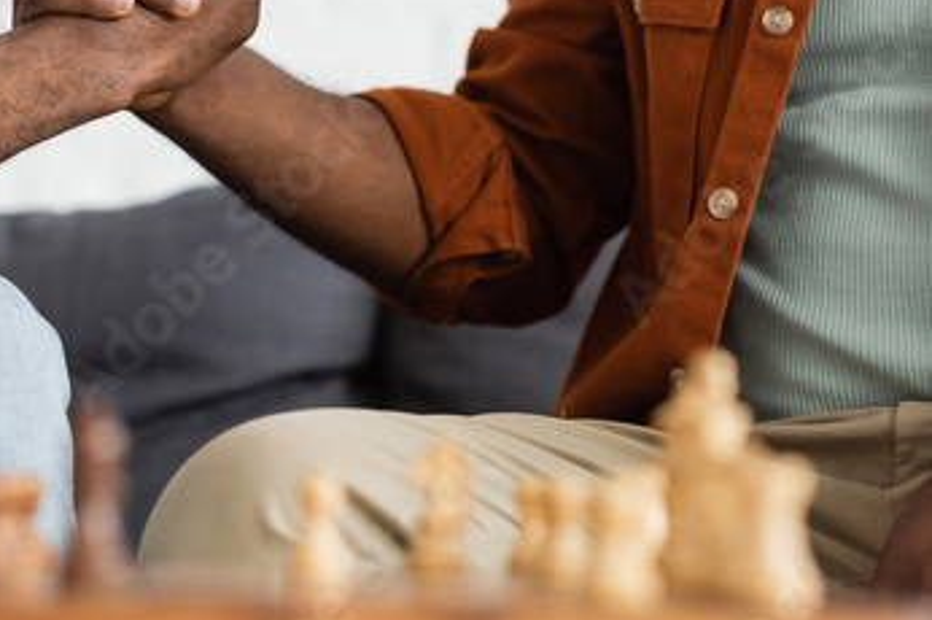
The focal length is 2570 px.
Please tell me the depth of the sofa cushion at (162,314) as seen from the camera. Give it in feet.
approximately 5.5 feet

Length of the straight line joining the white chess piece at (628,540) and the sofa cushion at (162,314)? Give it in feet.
approximately 3.0 feet

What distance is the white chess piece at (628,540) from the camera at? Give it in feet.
approximately 2.6 feet

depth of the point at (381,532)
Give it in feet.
approximately 3.5 feet

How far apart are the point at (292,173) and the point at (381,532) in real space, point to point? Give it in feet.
approximately 0.9 feet

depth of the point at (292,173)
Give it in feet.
approximately 4.2 feet

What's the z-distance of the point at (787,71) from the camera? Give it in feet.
approximately 3.9 feet

